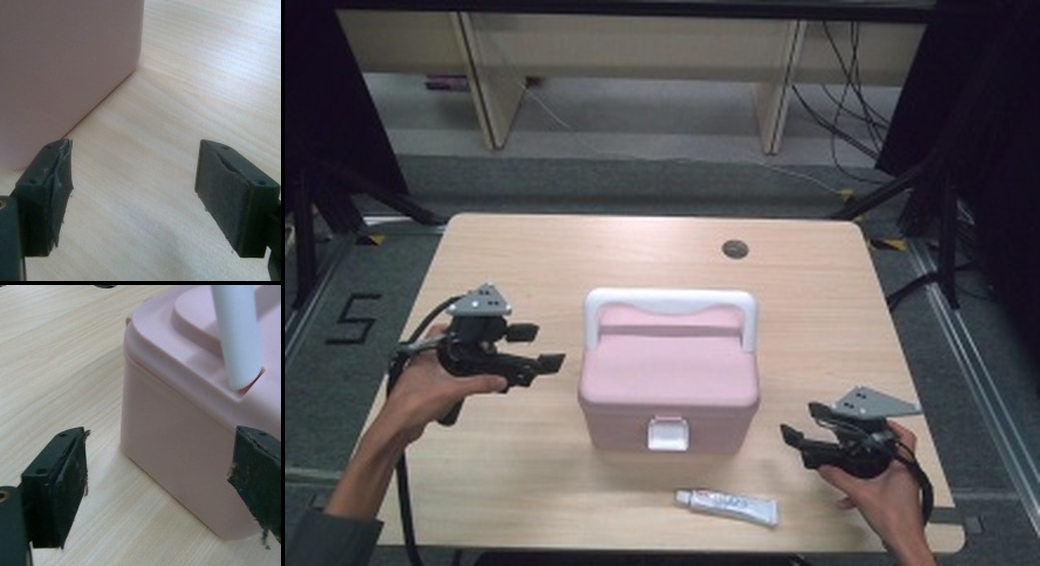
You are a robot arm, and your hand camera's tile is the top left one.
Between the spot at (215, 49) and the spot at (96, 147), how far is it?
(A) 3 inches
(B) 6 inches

(B)

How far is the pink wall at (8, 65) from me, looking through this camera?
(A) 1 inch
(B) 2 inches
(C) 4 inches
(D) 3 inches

(C)

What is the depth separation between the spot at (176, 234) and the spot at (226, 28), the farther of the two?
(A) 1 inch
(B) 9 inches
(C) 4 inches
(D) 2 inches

(C)

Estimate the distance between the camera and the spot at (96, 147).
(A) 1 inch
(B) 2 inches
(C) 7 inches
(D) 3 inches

(C)

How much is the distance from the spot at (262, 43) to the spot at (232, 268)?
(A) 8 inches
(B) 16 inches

(A)

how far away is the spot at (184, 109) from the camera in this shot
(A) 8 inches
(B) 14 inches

(A)

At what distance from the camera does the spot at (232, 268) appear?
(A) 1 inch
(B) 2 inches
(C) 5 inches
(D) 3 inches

(C)

